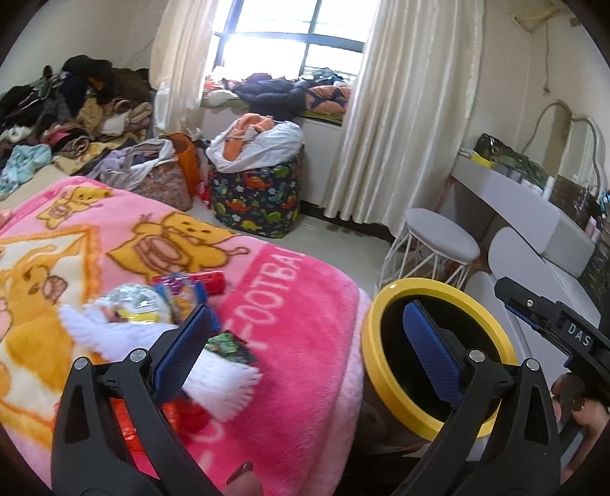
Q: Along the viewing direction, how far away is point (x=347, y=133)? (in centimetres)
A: 112 cm
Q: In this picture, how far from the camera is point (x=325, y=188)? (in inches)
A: 54 in
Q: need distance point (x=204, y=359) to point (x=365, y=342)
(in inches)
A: 7 in
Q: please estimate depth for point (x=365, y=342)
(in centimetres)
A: 23 cm
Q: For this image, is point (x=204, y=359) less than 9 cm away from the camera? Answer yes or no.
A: no
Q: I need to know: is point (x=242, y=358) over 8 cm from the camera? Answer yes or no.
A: yes
